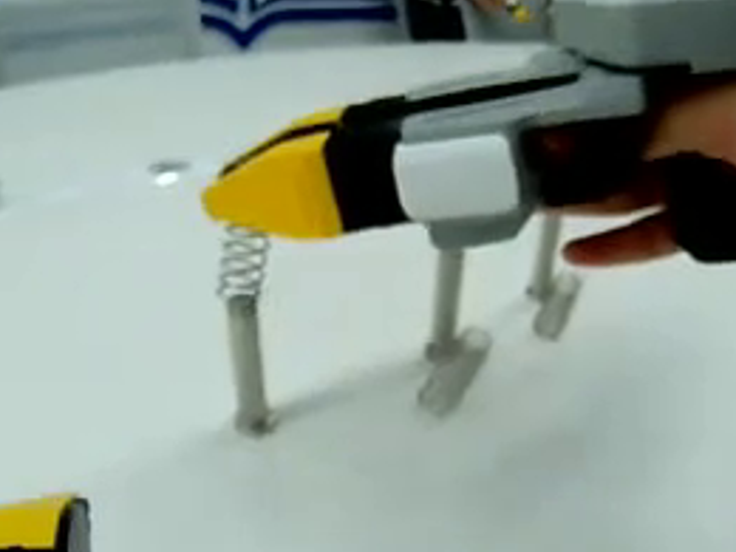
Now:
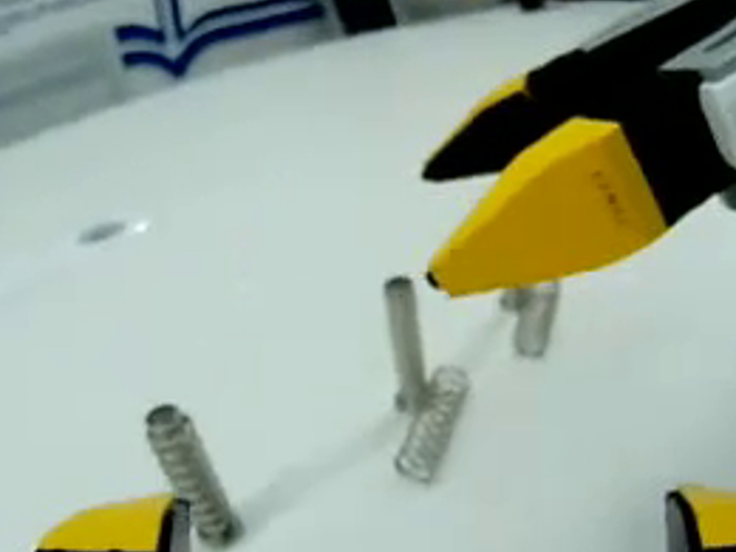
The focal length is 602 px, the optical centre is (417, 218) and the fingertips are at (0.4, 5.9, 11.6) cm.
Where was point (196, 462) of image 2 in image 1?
[254, 348]
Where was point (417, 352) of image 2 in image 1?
[452, 312]
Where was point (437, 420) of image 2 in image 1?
[461, 367]
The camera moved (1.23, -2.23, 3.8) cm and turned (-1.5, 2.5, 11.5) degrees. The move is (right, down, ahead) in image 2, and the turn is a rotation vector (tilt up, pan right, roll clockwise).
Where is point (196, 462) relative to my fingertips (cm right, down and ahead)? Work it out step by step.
Same point in image 1: (254, 348)
Lens distortion: too large to triangulate
Depth by eye ≈ 16.6 cm
Right of the camera ≈ -6.8 cm
Down from the camera ≈ 7.5 cm
Offset = (right, down, depth) − fingertips = (-6.8, 7.5, 16.6) − (0.4, 5.9, 11.6) = (-7.2, 1.6, 5.0) cm
Is that point where the fingertips would close? no
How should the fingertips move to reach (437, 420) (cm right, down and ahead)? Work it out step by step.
Same point in image 1: (461, 367)
Lens distortion: small
Without the rotation = (461, 367) rotated by (1.5, -2.5, -11.5) degrees = (462, 341)
Disparity in y = 341 − 420 = -79 px
Pixels from centre = 341 − 218 = 123 px
Depth = (focal length × move down − pixels from centre × move ahead) ÷ disparity = (602 × (-2.23) − 123 × 3.8) ÷ (-79) = (-1342.46 − 467.4) ÷ (-79) = -1809.86 ÷ (-79) = 22.9 cm
Right of the camera ≈ 0.8 cm
Down from the camera ≈ 8.0 cm
Offset = (right, down, depth) − fingertips = (0.8, 8.0, 22.9) − (0.4, 5.9, 11.6) = (0.4, 2.1, 11.3) cm
Is that point where the fingertips would close? no
